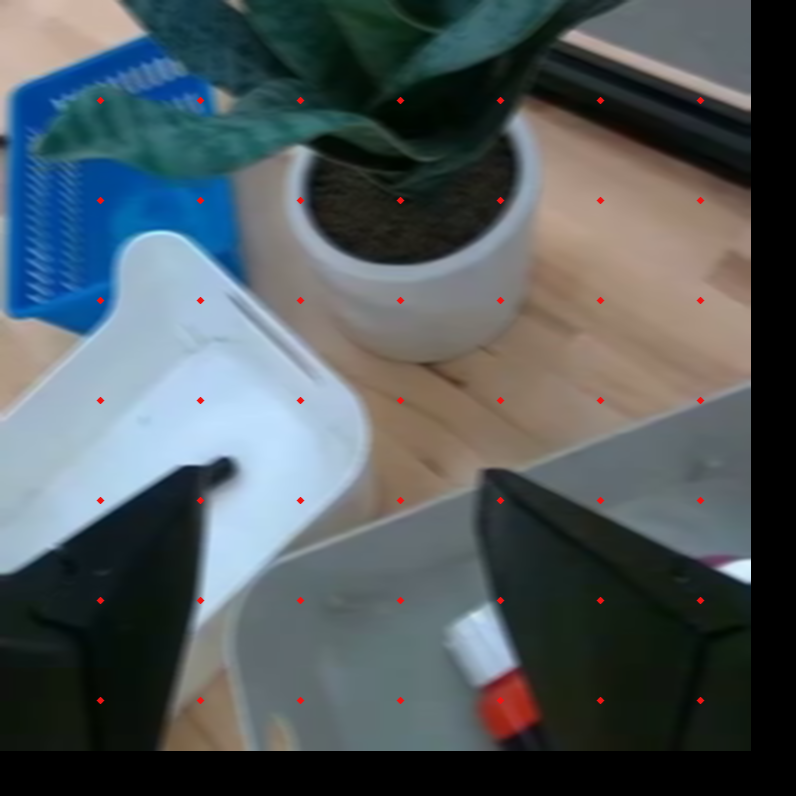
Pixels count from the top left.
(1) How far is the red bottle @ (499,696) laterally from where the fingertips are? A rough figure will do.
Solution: 60 millimeters to the right
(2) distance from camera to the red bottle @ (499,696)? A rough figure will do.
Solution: 219 millimeters
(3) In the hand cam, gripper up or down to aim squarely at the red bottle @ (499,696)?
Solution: down
